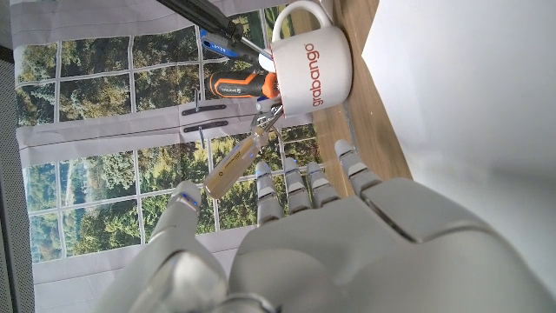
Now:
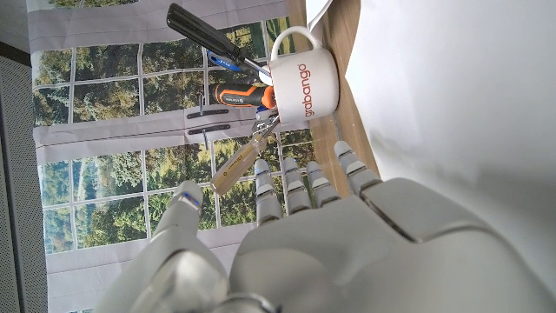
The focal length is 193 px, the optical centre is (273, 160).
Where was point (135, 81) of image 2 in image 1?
[126, 76]
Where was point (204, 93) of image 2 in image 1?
[200, 88]
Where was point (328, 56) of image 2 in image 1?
[340, 35]
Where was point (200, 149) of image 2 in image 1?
[196, 148]
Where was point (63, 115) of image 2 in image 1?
[49, 113]
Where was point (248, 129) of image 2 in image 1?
[248, 126]
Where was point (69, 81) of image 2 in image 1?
[54, 77]
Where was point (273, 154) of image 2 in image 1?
[274, 151]
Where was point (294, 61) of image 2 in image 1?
[299, 40]
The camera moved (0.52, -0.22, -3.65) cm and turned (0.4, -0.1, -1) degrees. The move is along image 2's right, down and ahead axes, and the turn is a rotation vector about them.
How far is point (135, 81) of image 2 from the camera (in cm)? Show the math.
Match in image 1: (126, 76)
Lens distortion: small, but non-square pixels can throw off triangulation
Depth ≈ 59.5 cm
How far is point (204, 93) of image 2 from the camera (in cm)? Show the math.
Match in image 1: (200, 88)
Lens distortion: small
Without the rotation = (200, 88) rotated by (-0.4, 0.1, 1) degrees = (202, 88)
Parallax in y = 88 − 93 = -5 px, too small to triangulate
Depth ≈ 58.9 cm
